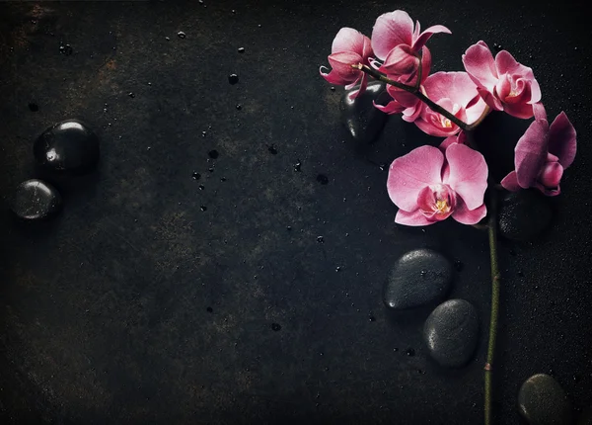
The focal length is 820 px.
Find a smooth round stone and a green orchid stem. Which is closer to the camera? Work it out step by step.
Smooth round stone: pixel (417, 280), depth ≈ 74.0 cm
Green orchid stem: pixel (421, 97), depth ≈ 66.0 cm
Depths: 66.0 < 74.0
Closer to the camera: green orchid stem
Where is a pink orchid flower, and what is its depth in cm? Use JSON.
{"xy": [438, 185], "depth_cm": 69.2}
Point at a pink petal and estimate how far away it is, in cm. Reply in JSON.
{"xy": [531, 153], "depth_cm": 66.5}
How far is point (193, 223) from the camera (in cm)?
75.7
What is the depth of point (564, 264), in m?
0.744
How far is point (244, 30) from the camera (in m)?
0.761
